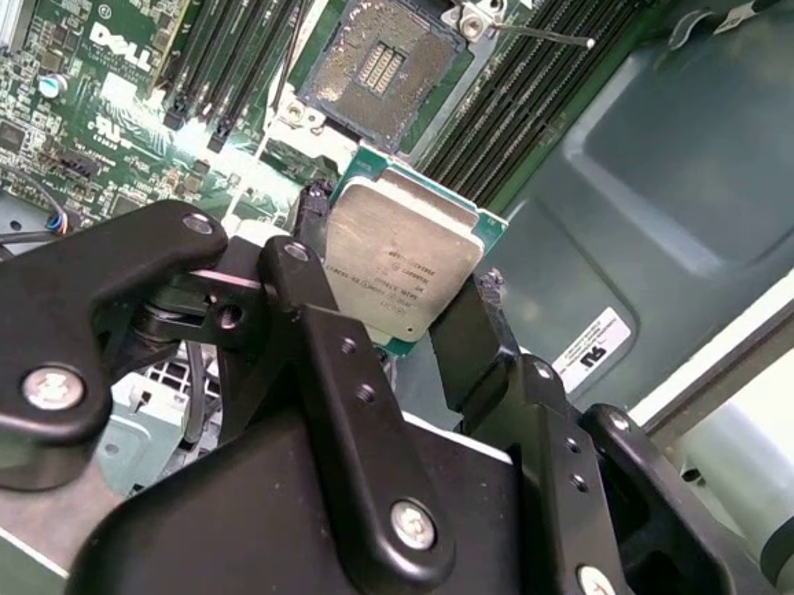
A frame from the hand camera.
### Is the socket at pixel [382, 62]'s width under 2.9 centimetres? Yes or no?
No.

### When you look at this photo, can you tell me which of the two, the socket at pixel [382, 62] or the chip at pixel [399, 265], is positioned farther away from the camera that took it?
The socket.

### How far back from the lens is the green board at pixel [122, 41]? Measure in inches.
Approx. 9.0 inches.

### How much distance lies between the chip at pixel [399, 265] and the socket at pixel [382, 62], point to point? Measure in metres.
Approx. 0.126 metres.

